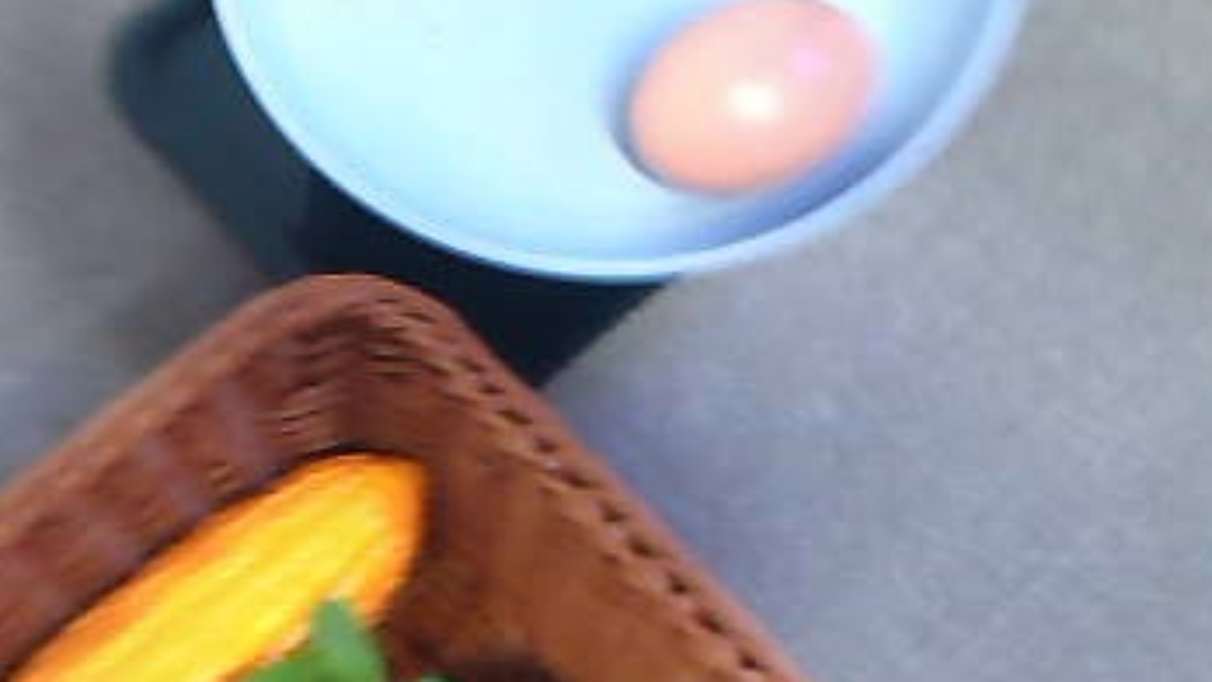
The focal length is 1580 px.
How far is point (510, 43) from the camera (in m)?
0.37
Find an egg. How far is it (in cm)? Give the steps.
Pixel: (754, 95)
Edges: (635, 95), (872, 95)
Size in the image = 872 - 635 = 237 px
Actual size ~ 5.2 cm
Distance from the camera = focal length * actual size / size in the image = 1580 * 5.2 / 237 = 34.7 cm
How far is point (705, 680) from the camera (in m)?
0.35
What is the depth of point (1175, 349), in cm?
43.3
